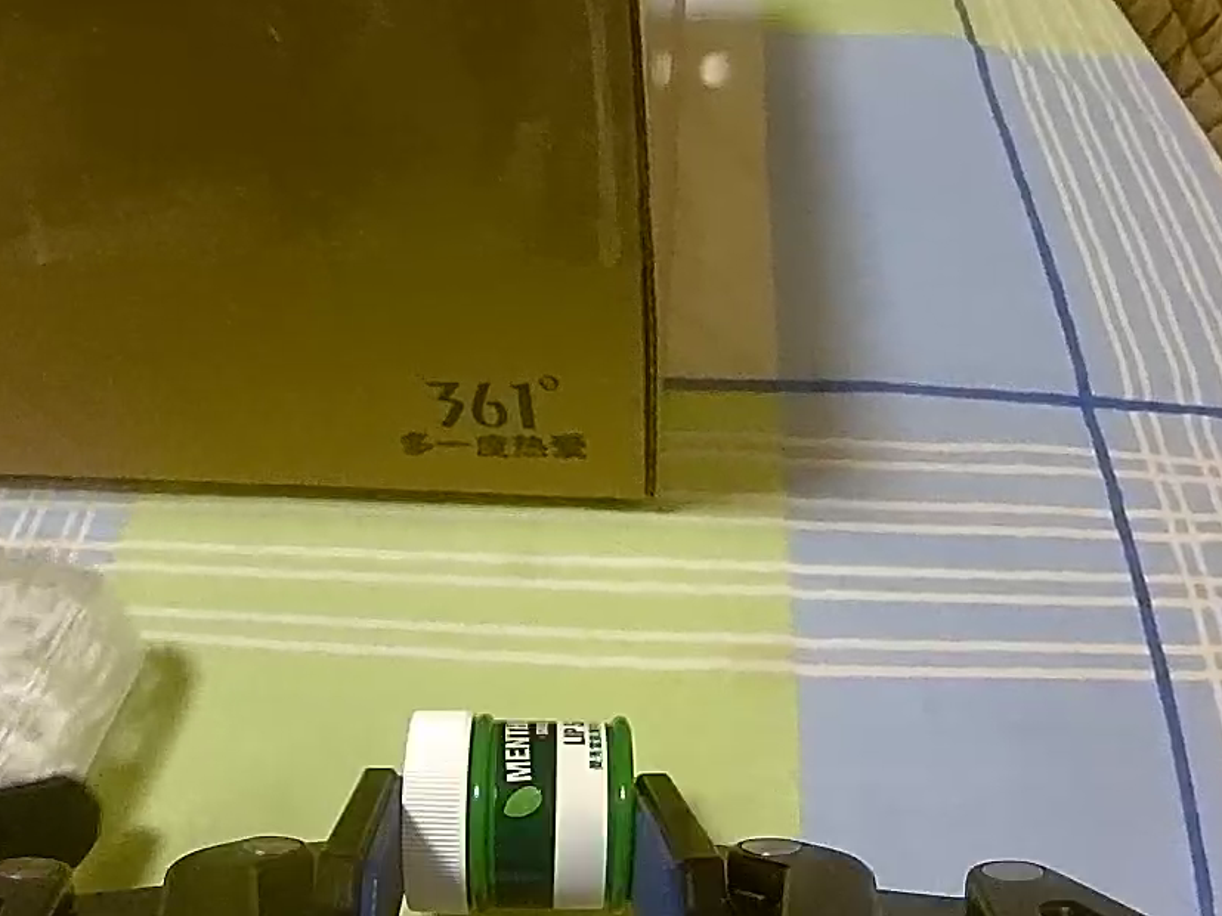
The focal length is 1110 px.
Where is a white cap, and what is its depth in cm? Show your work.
Pixel: (441, 736)
Edges: (434, 912), (437, 711)
Size in the image = √((437 - 434)² + (912 - 711)²) = 201 px
Actual size ≈ 2.6 cm
Distance from the camera = focal length × actual size / size in the image = 1110 × 2.6 / 201 = 14.4 cm
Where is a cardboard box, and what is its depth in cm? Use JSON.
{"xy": [178, 102], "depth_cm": 15.7}
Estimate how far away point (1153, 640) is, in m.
0.196
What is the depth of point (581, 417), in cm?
20.8
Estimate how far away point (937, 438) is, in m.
0.234
